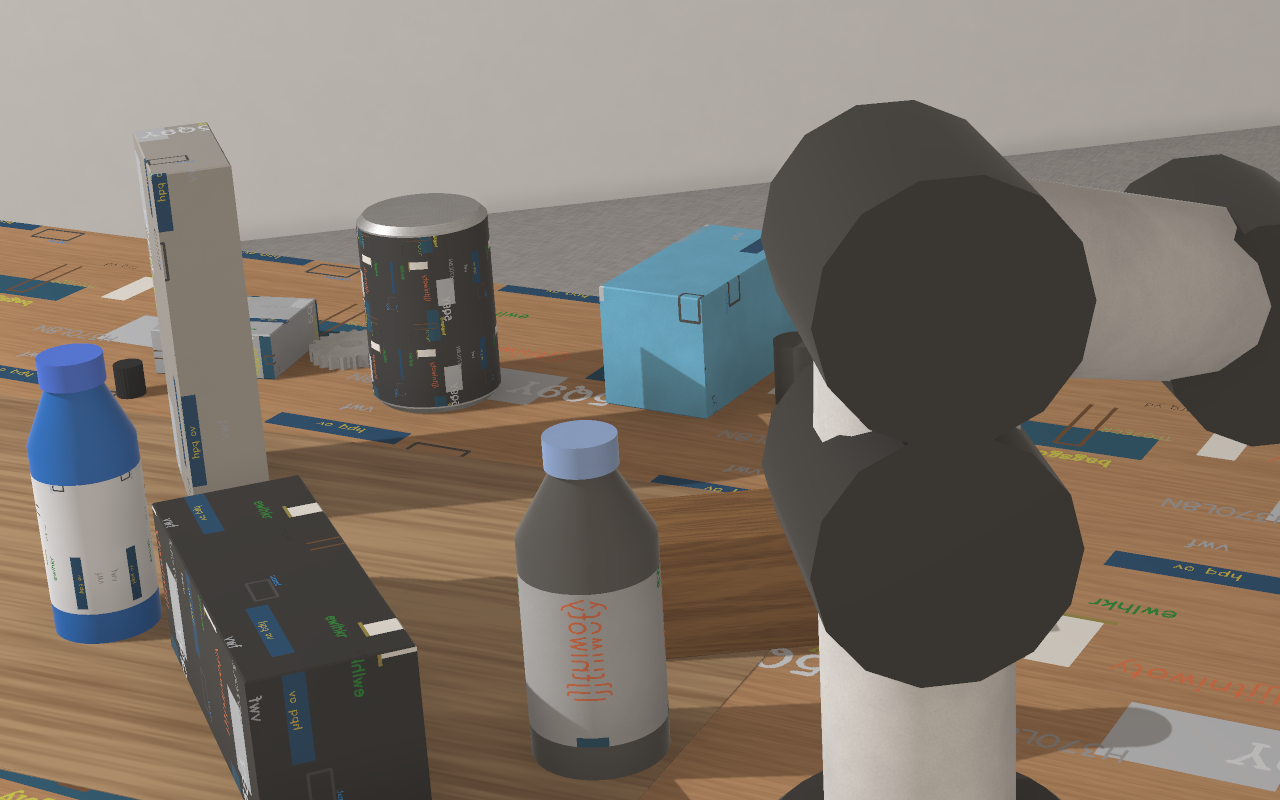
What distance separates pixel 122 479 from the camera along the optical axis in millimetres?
1080

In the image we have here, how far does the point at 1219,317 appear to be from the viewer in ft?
2.797

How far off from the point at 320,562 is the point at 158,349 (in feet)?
1.555

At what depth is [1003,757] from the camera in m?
0.812

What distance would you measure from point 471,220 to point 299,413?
15.2 centimetres

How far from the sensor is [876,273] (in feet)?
2.358

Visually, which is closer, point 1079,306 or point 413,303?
point 1079,306

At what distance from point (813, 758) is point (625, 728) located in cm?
7.8

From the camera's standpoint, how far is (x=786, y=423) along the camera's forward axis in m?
0.816

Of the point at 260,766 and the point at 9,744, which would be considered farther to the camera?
the point at 9,744

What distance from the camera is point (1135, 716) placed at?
0.982 m

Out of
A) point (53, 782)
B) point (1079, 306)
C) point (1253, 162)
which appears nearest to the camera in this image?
point (1079, 306)

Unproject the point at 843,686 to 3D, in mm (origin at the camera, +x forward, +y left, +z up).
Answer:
(802, -68, -96)

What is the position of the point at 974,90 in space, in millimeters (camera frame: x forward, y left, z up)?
(4651, -652, 603)

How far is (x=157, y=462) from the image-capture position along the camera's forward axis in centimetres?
130.4

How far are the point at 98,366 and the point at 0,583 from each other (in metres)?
0.159

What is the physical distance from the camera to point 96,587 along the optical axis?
42.85 inches

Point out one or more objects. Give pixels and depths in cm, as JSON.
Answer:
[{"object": "gear", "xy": [341, 350], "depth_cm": 143.6}, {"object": "cap", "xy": [129, 378], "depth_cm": 139.6}]
